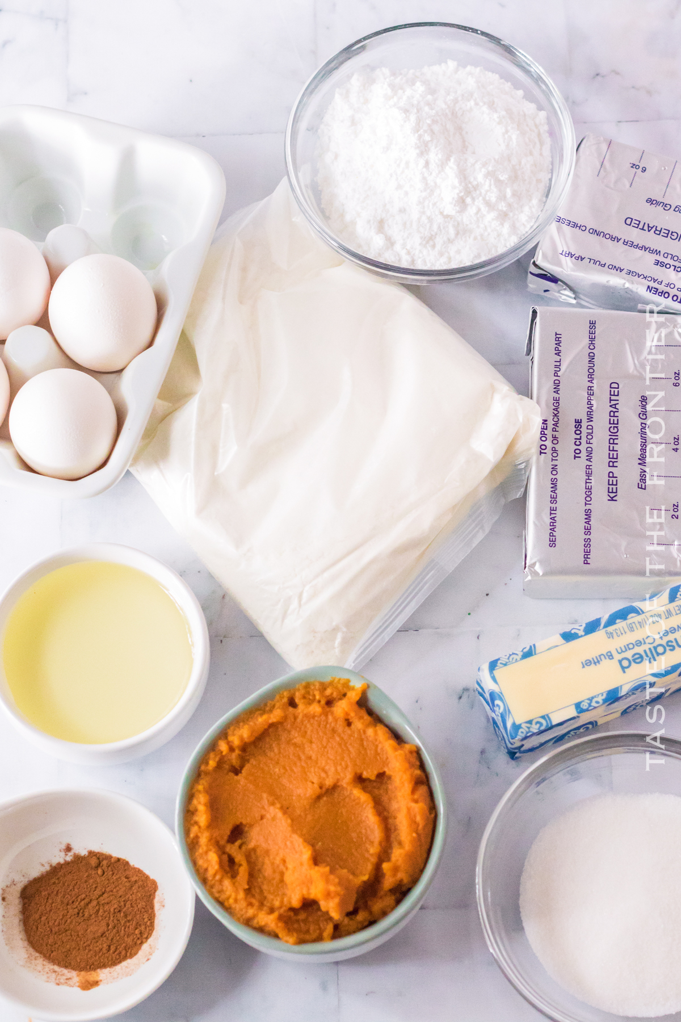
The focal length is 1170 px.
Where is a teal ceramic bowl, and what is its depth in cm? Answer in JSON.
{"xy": [412, 895], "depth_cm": 41.4}
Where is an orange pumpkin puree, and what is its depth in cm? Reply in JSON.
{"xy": [310, 815], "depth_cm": 42.9}
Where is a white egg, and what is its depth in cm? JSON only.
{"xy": [102, 311], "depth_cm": 44.6}
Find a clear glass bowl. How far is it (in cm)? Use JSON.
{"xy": [421, 56], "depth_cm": 51.5}
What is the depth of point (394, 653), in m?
0.495
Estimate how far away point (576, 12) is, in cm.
53.0
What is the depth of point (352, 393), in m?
0.474
